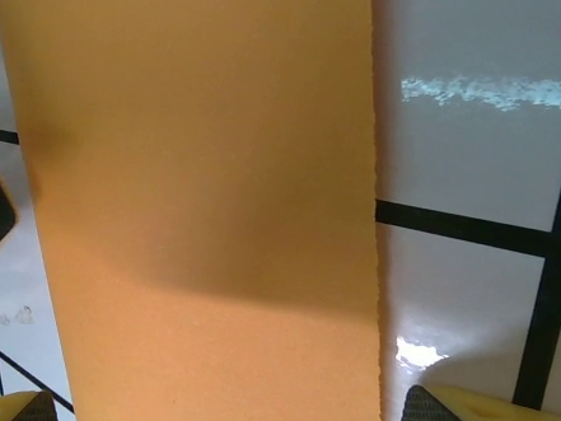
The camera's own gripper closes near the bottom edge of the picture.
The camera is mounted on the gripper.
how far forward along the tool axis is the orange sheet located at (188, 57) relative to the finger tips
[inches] 1.7 in
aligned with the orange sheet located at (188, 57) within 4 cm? Nope
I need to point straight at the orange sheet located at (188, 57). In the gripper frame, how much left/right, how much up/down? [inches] 0.3 in left, 2.3 in up
